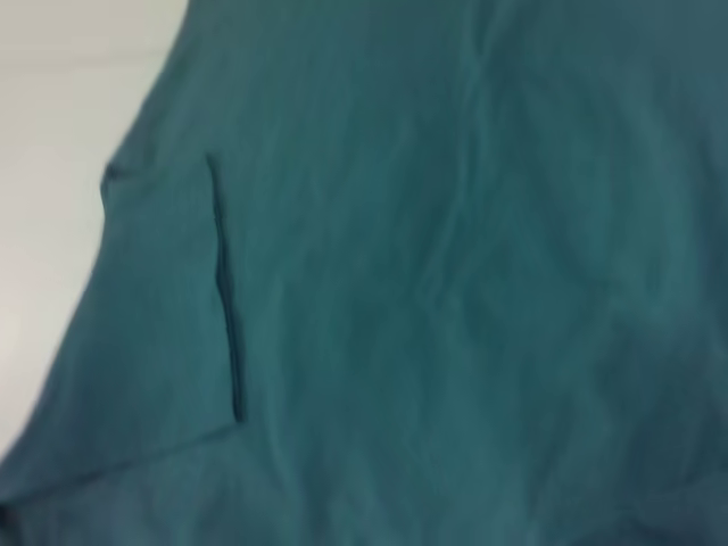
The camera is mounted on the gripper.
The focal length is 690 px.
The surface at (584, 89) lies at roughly 0.33m from the camera.
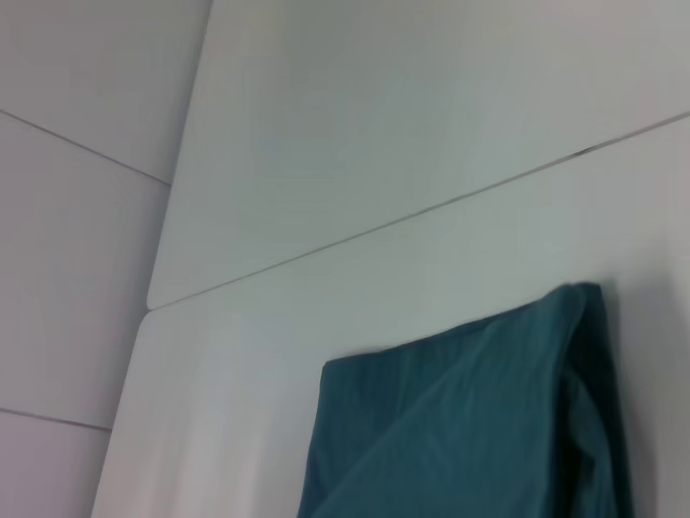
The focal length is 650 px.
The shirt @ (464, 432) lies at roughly 0.44m from the camera.
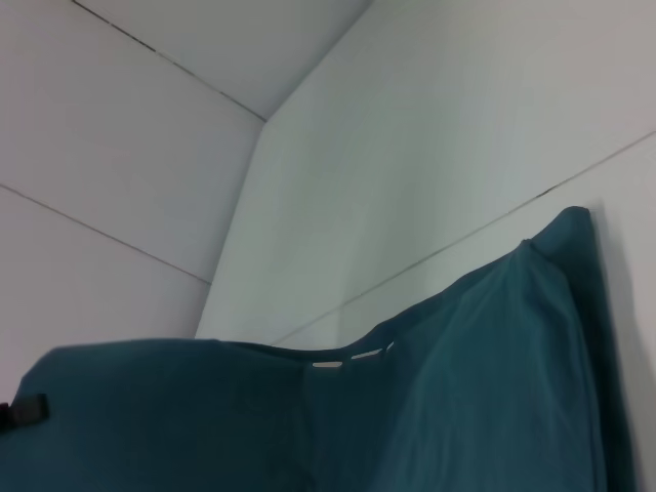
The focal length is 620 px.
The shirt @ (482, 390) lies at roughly 0.40m from the camera.
